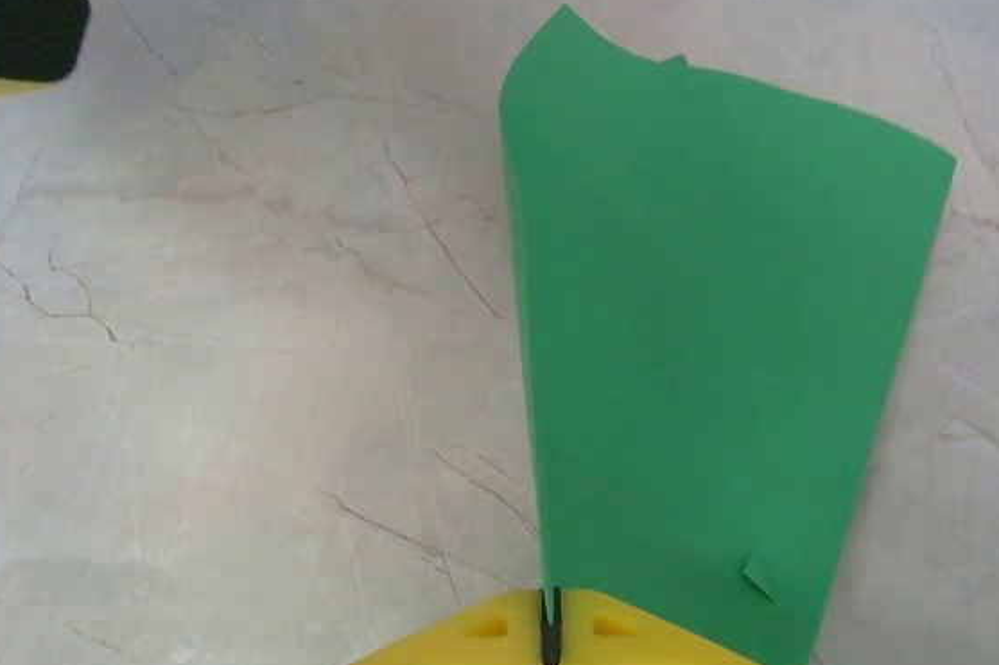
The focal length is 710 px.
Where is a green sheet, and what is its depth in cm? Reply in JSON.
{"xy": [723, 232], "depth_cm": 14.9}
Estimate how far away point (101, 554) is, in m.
0.138
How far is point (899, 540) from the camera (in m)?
0.121
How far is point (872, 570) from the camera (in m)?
0.119
